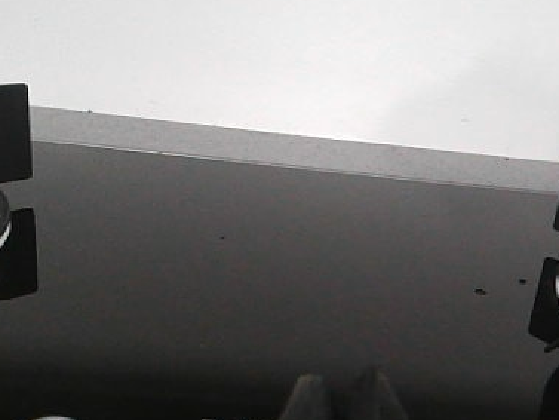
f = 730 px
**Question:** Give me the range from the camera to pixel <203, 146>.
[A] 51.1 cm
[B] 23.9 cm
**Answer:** [A]

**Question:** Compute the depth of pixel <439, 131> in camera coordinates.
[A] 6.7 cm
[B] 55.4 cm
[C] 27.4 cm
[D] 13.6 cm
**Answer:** [B]

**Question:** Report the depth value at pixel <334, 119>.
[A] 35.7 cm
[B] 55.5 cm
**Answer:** [B]

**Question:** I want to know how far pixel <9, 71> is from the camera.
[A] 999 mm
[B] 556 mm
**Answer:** [B]

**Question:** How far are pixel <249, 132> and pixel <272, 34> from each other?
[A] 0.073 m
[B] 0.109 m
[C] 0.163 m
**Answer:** [A]

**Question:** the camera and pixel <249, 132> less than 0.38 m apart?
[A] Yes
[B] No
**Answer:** [B]

